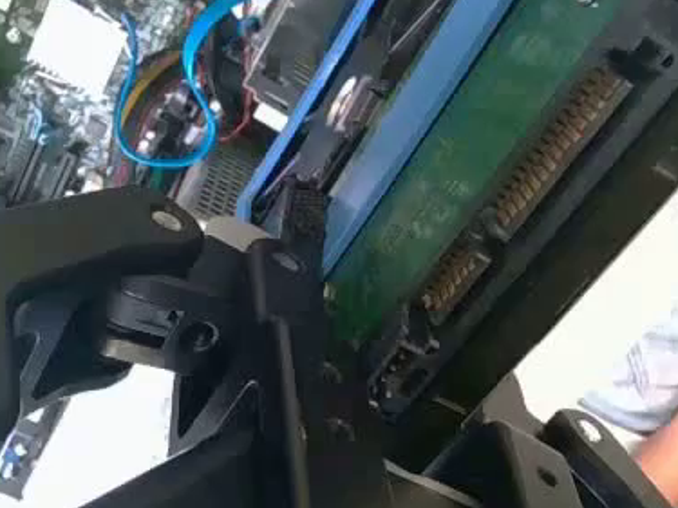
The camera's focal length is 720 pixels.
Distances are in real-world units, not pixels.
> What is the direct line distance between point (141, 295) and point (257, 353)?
Roughly 2.0 cm in a straight line.
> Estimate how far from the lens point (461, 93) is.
12.1 cm, roughly.
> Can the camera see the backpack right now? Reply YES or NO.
NO.
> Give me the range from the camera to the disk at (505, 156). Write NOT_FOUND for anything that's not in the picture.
Close to 10.3 cm.
